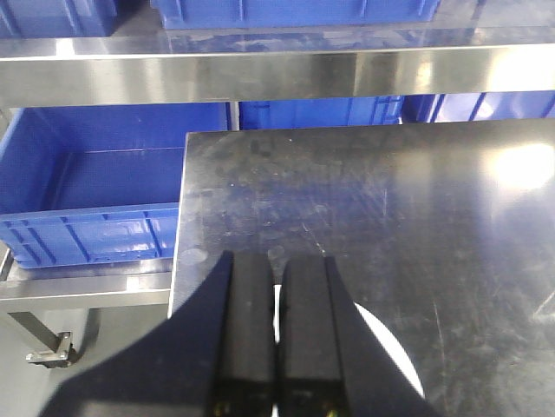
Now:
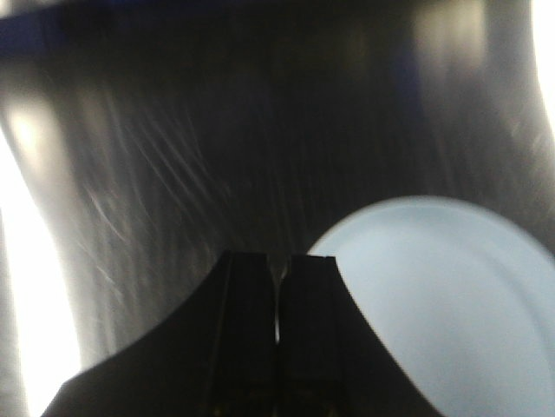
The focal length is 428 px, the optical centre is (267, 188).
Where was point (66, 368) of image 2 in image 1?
hidden
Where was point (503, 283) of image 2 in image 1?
out of view
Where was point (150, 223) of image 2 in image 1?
[355, 237]
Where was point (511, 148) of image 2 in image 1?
out of view
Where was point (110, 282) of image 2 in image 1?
hidden
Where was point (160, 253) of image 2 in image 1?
[362, 254]
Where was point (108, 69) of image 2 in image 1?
[332, 152]
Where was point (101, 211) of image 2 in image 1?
[325, 225]
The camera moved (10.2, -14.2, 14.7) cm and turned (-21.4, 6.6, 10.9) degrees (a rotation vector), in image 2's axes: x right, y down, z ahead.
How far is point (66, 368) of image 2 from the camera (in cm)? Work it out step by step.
Match in image 1: hidden, so can't triangulate
Estimated depth: about 23.6 cm
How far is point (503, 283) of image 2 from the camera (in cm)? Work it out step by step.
Match in image 1: out of view, so can't triangulate
Estimated depth: about 25.0 cm
